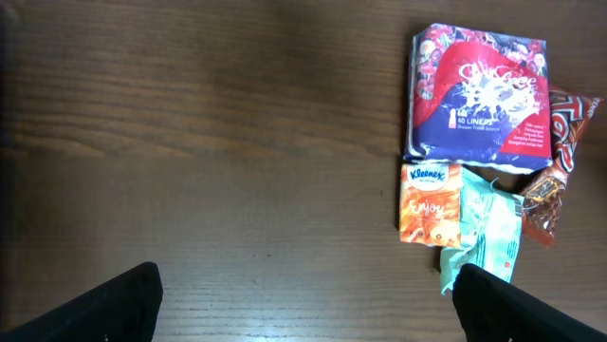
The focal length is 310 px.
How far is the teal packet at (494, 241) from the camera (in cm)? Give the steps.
Real size ~ 5.7 cm
Opposite edges: (461, 233), (518, 248)
Apparent size = sqrt((518 - 461)**2 + (248 - 233)**2) = 59 px
Depth = focal length * real size / apparent size = 310 * 5.7 / 59 = 29.9 cm
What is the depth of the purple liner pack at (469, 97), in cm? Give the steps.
Real size ~ 12.6 cm
Opposite edges: (410, 91), (549, 106)
Apparent size = sqrt((549 - 410)**2 + (106 - 91)**2) = 140 px
Depth = focal length * real size / apparent size = 310 * 12.6 / 140 = 27.9 cm
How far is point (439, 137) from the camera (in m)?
0.264
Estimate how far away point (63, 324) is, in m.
0.060
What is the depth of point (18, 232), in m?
0.256
